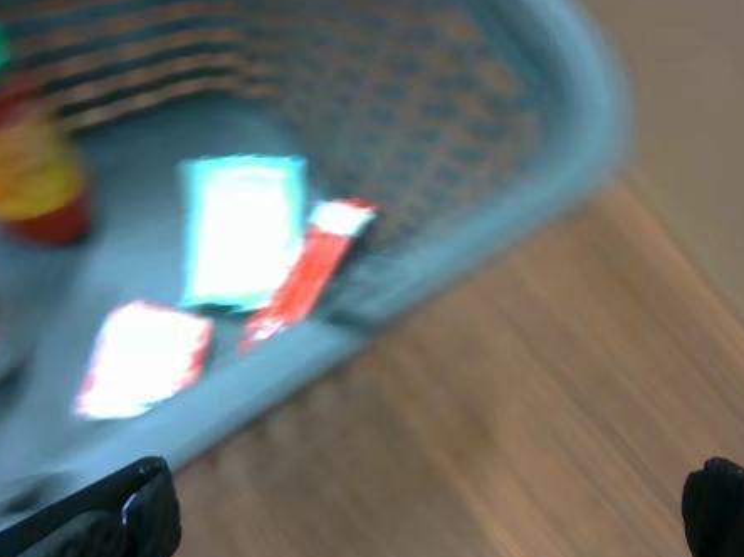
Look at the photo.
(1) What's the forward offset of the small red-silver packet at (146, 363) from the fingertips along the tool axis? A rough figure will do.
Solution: 0.23 m.
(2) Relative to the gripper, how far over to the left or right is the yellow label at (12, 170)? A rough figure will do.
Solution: Left by 0.24 m.
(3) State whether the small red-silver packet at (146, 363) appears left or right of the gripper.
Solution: Left.
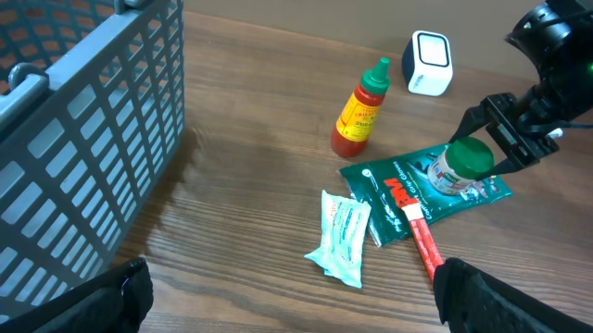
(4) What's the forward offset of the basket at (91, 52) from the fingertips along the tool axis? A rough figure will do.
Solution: 0.13 m.
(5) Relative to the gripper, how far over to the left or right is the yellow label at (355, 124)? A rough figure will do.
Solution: Right by 0.09 m.
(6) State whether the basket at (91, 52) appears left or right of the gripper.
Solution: Left.
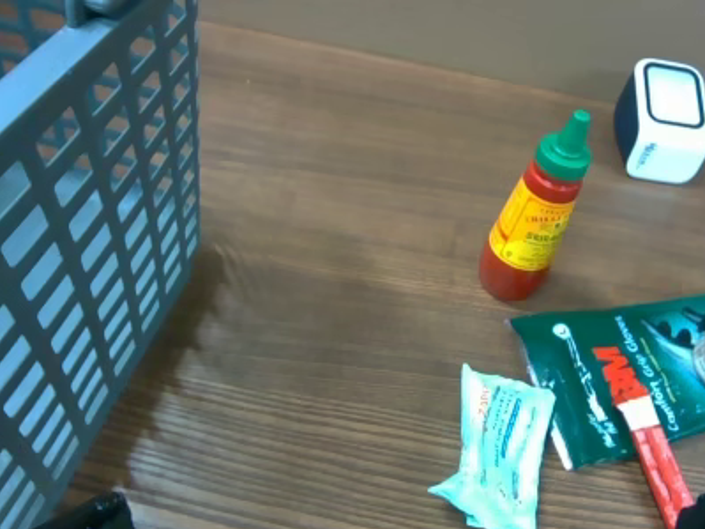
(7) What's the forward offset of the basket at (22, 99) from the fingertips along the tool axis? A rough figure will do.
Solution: 0.13 m.
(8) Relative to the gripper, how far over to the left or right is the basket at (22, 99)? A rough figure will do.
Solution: Left by 0.13 m.
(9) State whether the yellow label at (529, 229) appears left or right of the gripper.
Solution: Right.
